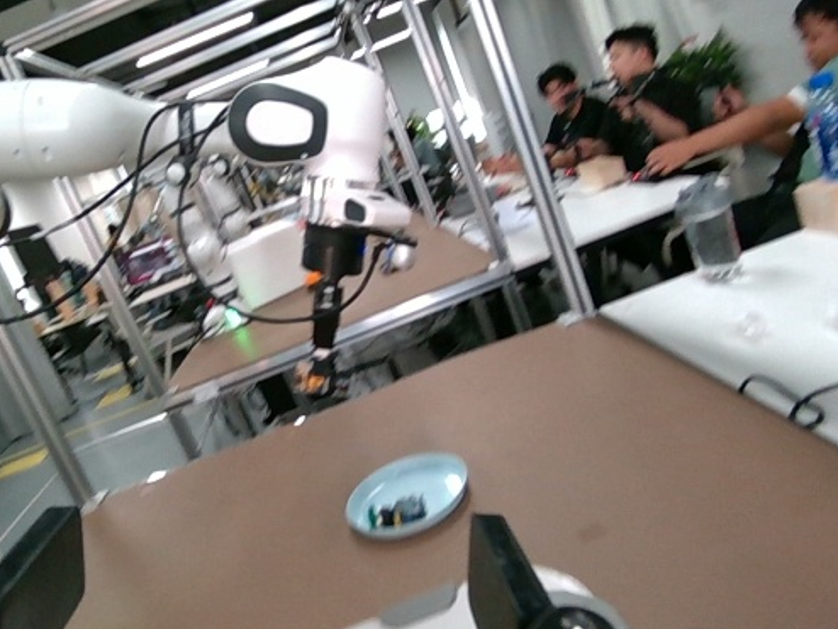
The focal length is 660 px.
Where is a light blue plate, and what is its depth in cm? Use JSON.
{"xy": [435, 475], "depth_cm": 98.2}
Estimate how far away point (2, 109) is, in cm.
65.2
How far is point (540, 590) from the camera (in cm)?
11.6
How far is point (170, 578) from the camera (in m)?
1.007
